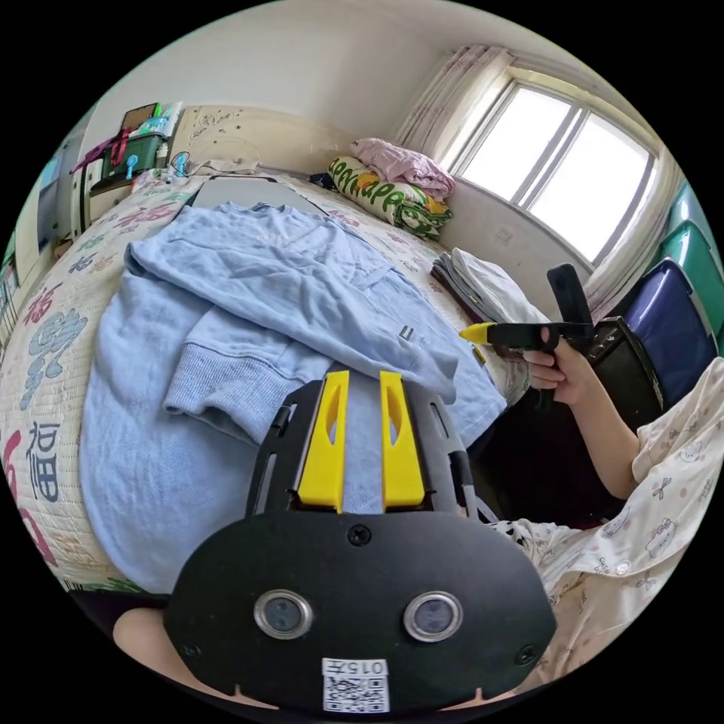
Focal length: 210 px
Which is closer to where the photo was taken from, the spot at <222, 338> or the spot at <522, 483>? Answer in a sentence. The spot at <222, 338> is closer.
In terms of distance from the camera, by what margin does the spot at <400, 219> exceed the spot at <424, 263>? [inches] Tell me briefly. Roughly 20.5 in farther from the camera.
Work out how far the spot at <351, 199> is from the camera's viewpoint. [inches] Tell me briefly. Roughly 66.0 in.
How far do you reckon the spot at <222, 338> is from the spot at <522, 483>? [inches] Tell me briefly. About 61.6 in apart.
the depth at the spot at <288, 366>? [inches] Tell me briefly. About 10.5 in from the camera.
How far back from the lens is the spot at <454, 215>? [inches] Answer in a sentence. The depth is 66.0 in.
